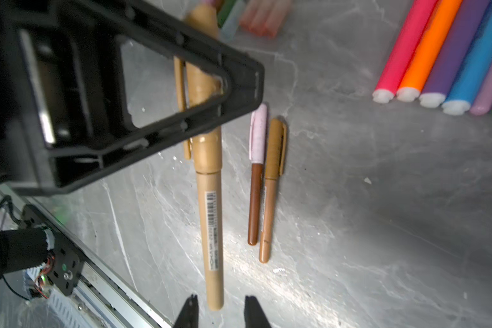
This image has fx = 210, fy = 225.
Compared with the jaws, the pink-capped pen is off to the right.
The pink cap near (259, 133) sits 17.0 cm from the gripper's fingertips.
The gripper, to aim squarely at the pink-capped pen, must move in the image up.
